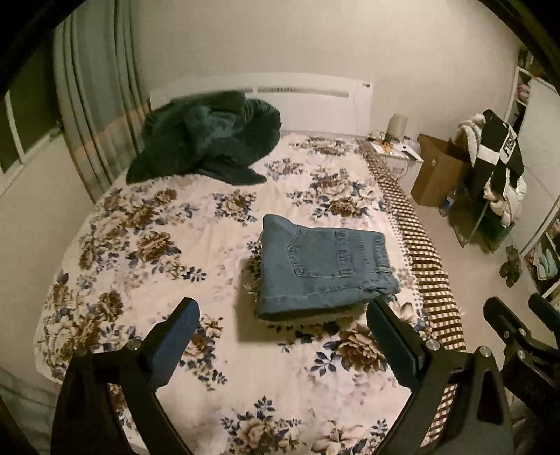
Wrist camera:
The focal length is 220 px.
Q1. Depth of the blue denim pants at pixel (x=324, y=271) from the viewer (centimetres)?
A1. 49 centimetres

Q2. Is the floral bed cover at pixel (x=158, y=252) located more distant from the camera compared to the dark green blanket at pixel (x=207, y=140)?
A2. nope

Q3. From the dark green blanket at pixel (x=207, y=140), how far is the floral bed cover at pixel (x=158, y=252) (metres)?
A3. 0.66 metres

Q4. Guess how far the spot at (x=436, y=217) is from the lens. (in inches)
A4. 70 inches

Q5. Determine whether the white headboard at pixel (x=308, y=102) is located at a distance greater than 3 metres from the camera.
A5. nope

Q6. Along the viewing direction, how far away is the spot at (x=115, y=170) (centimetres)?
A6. 129 centimetres

